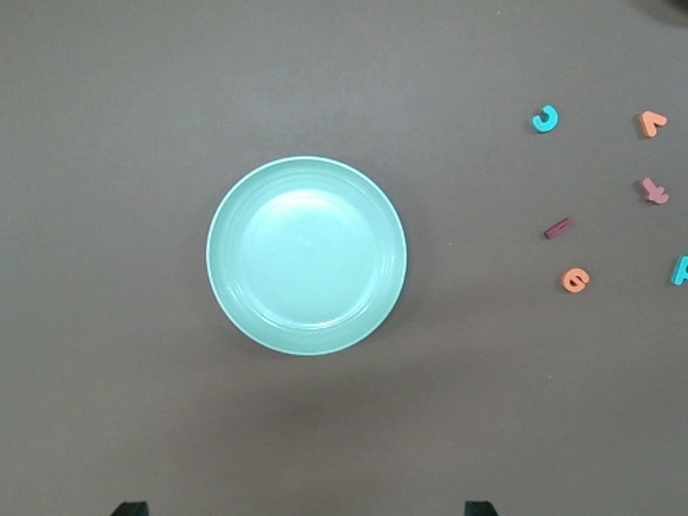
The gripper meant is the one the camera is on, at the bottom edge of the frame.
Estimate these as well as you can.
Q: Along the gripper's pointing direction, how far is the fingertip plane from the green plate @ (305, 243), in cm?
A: 38.8
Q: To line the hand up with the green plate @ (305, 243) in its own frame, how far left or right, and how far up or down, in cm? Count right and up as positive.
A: -2.8, 9.8
